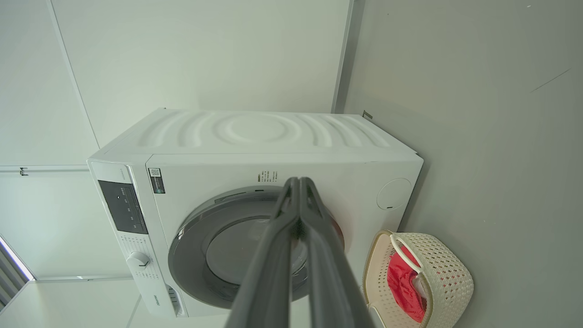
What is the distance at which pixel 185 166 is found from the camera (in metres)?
0.408
